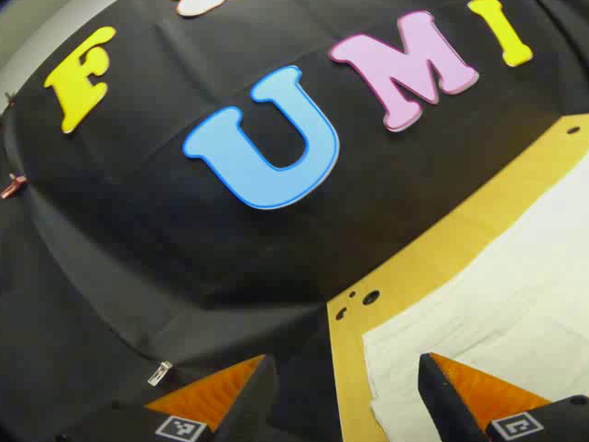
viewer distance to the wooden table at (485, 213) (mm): 682
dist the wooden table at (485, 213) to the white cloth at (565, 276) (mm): 406
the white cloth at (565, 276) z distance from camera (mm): 309
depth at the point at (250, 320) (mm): 820
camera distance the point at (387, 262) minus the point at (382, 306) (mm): 197
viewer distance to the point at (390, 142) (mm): 661
